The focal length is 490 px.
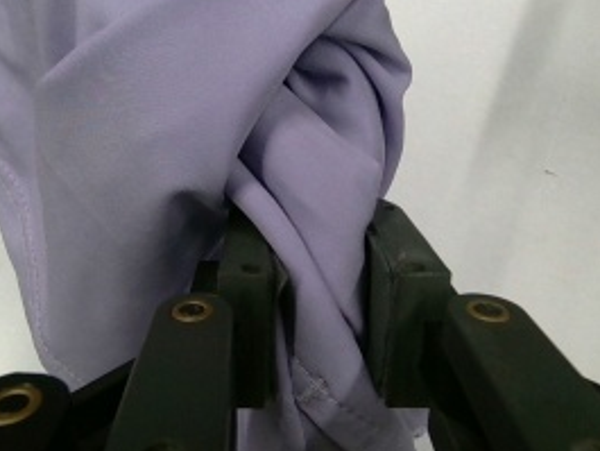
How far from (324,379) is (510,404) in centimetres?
3.8

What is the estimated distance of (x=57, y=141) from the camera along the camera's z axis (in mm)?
84

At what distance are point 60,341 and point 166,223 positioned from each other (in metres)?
0.039

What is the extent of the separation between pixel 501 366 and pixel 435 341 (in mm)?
18

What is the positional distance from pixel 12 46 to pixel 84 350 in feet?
0.215

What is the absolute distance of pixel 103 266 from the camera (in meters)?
0.092

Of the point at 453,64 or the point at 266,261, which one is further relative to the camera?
the point at 453,64

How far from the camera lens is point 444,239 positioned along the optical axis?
23.4 cm

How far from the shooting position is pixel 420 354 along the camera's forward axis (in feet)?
0.277

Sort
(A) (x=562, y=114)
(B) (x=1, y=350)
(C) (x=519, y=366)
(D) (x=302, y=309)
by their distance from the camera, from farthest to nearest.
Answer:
(A) (x=562, y=114), (B) (x=1, y=350), (D) (x=302, y=309), (C) (x=519, y=366)

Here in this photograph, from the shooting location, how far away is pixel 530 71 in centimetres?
26.1

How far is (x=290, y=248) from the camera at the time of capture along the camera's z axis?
0.280ft

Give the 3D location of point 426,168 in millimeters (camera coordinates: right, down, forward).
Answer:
(62, -28, 245)

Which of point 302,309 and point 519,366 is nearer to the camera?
point 519,366

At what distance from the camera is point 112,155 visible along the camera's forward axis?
8.4 centimetres

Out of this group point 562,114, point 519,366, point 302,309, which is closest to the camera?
point 519,366

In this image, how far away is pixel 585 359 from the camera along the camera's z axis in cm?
21.6

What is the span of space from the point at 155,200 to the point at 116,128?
0.014 m

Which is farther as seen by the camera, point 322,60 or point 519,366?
point 322,60

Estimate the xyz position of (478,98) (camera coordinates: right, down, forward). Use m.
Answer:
(0.091, -0.065, 0.257)

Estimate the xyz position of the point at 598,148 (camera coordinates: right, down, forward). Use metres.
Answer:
(0.146, -0.038, 0.246)

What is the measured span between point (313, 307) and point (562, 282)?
183 mm

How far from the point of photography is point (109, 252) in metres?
0.091
